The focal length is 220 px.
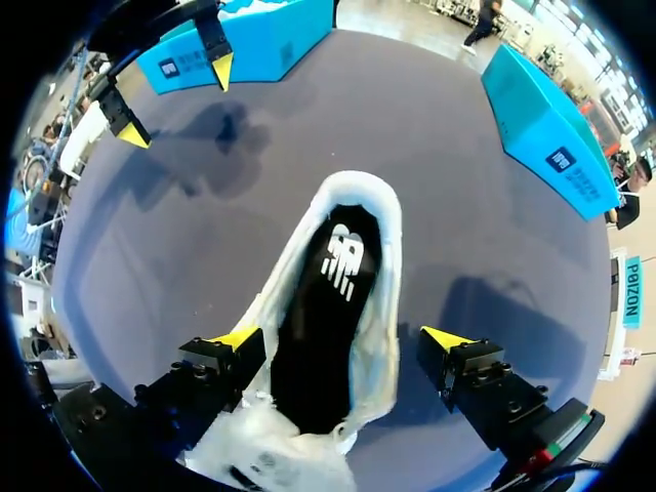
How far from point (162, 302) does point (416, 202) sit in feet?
1.075

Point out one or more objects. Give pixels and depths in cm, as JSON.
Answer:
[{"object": "black insole", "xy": [326, 308], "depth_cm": 16.4}]

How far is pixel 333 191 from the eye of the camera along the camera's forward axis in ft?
0.346

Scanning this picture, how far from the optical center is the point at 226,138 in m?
0.237

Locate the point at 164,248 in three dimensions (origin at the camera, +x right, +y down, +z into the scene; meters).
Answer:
(-0.221, -0.005, 0.201)

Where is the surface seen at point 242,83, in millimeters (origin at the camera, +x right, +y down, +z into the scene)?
(-178, -300, 265)

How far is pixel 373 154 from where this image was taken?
0.243m

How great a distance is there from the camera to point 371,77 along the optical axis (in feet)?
0.923

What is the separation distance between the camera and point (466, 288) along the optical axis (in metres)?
0.217

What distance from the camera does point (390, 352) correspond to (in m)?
0.107

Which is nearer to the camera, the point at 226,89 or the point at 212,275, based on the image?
the point at 226,89

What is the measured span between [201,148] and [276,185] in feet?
0.479

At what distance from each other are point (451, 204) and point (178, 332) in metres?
0.360

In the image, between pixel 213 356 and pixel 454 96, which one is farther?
pixel 454 96

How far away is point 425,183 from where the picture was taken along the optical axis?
240 mm

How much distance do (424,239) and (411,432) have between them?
0.755 ft

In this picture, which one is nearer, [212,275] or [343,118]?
[212,275]

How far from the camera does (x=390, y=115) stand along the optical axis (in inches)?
10.26
